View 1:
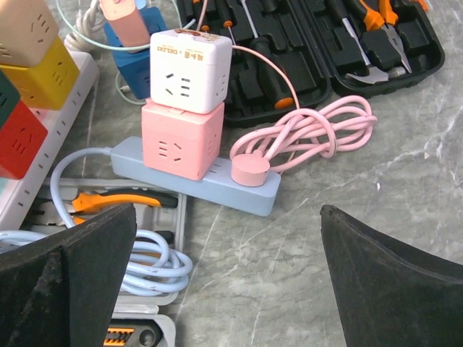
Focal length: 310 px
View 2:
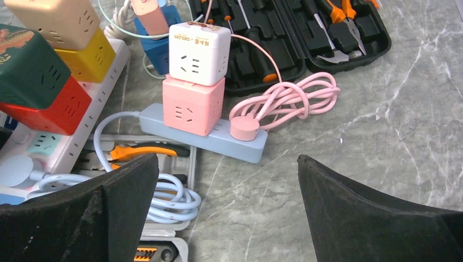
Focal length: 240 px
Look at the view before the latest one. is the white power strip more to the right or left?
left
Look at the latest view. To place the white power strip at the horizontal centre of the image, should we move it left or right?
right
